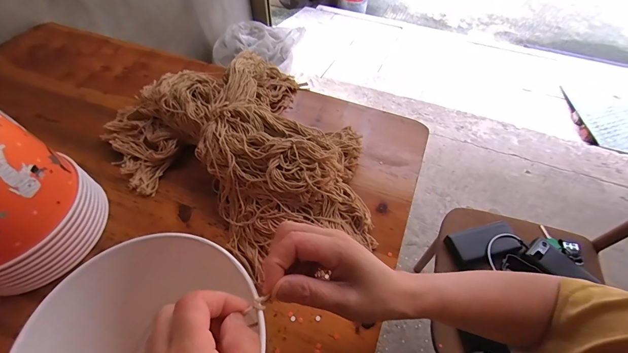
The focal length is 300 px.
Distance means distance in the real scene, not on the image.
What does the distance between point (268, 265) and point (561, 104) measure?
238.9 centimetres

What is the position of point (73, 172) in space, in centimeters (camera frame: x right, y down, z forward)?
(-28.7, -0.5, 36.3)

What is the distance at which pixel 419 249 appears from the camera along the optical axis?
1114 millimetres

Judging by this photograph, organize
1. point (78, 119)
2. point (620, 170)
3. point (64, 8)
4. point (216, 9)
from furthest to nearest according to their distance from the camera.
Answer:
point (620, 170)
point (216, 9)
point (64, 8)
point (78, 119)

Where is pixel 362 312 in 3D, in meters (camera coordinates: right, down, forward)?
(0.037, 0.103, 0.231)

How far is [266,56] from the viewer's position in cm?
110.4

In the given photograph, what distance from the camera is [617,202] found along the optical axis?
1.215 m

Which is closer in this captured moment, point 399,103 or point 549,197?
point 549,197

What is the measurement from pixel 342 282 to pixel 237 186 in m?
0.207

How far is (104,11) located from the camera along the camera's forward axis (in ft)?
2.634

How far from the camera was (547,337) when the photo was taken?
29.4 cm

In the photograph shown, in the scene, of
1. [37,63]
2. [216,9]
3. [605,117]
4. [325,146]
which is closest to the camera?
[325,146]

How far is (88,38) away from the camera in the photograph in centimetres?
64.4

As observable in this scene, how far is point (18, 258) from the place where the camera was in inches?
12.19

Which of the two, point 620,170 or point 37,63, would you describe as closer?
point 37,63

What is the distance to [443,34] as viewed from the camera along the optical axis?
2.466 m

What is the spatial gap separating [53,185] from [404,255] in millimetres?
1020

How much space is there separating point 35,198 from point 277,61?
98.1cm

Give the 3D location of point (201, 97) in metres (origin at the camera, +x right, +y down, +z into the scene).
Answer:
(-0.164, -0.116, 0.443)

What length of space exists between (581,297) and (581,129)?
1.809 m

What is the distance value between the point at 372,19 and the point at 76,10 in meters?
2.132

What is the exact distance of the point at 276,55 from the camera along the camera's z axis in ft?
3.677

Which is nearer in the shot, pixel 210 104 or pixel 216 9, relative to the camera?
pixel 210 104
